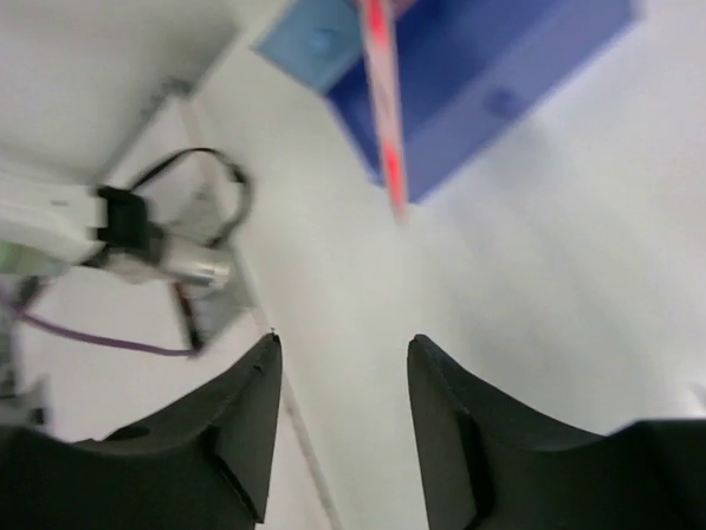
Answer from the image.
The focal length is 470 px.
Can you tell how much farther the camera is from the spot at (377, 372) than from the spot at (515, 62)? A rough figure will do. approx. 4 inches
farther from camera: the spot at (376, 172) or the spot at (373, 193)? the spot at (373, 193)
Need depth of the spot at (513, 435) from the camera. A rough figure will do. approx. 3 inches
Estimate how far from the lens the spot at (297, 146) is. A rough figure will do. approx. 22 inches
